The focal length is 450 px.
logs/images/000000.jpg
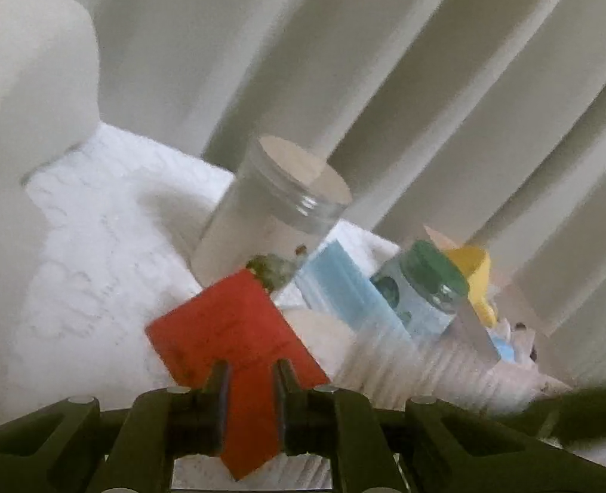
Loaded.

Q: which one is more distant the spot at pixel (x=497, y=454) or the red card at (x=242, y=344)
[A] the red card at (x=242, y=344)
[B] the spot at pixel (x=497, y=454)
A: [A]
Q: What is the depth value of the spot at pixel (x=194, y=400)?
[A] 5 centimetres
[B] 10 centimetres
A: [B]
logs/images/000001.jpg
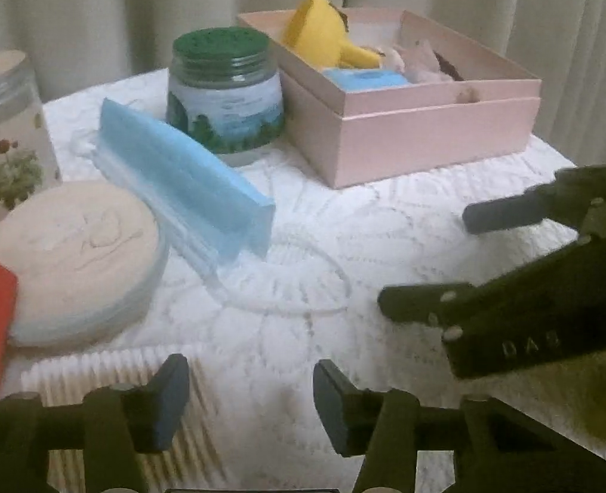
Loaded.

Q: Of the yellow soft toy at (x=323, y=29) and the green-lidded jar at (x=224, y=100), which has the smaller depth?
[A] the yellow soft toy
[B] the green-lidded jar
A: [B]
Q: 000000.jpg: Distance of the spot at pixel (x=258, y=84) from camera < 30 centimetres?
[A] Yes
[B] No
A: [B]
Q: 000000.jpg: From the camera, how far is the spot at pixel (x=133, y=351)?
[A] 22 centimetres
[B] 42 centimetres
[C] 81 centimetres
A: [A]
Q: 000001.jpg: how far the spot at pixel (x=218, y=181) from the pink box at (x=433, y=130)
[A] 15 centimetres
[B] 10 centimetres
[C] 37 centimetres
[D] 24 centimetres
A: [A]
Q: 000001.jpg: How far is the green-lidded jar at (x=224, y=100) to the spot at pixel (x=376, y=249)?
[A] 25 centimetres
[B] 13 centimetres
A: [B]
